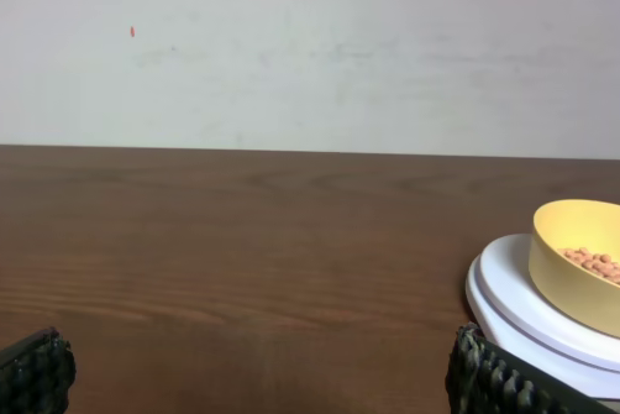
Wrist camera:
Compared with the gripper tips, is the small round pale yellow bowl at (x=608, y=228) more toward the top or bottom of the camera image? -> Top
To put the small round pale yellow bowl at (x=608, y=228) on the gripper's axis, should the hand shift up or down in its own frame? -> Down
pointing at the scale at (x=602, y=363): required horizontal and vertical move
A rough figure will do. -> 22 cm to the right, 13 cm down
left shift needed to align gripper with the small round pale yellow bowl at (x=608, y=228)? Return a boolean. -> False
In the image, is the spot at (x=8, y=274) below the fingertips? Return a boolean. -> False
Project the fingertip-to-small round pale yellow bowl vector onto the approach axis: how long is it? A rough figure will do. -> Roughly 21 cm
